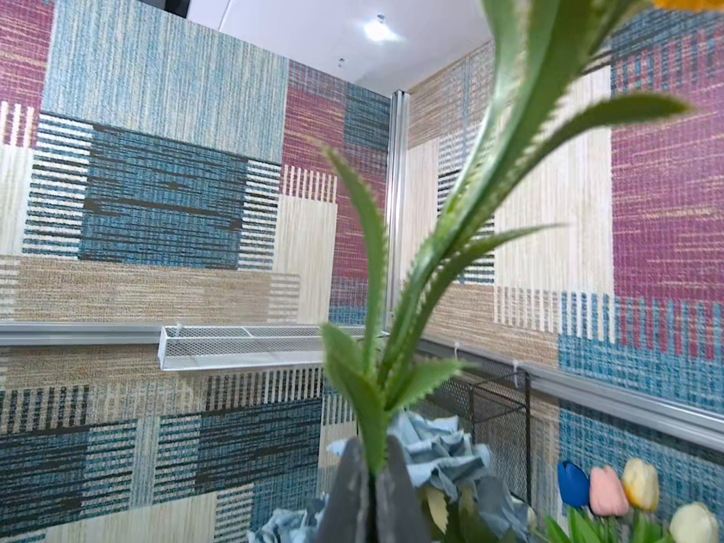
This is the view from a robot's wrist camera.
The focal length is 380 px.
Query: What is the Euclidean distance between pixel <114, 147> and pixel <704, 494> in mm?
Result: Around 949mm.
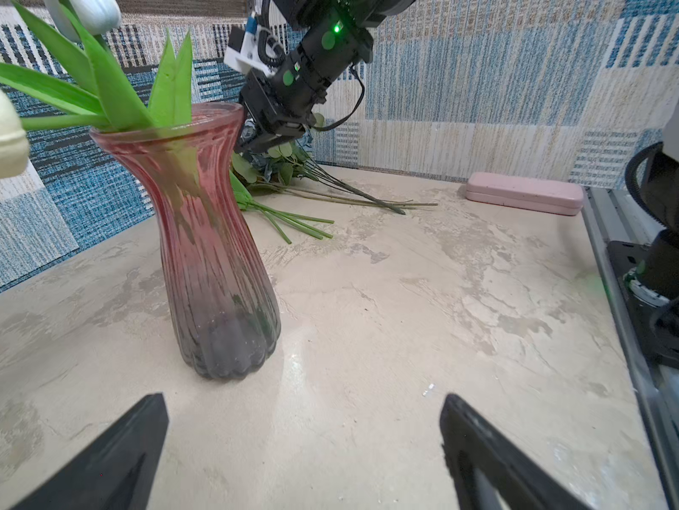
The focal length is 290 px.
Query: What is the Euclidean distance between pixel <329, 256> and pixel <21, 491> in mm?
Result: Around 369mm.
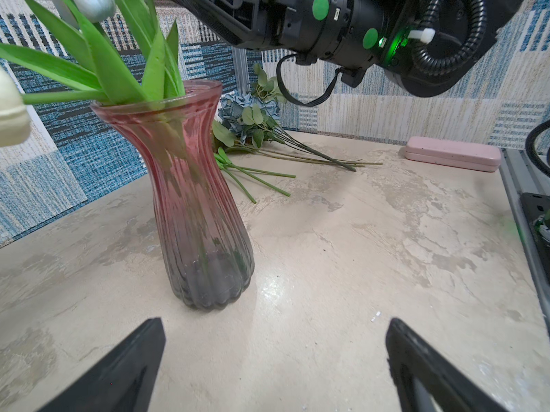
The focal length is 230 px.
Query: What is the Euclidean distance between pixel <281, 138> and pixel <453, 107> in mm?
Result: Around 422mm.
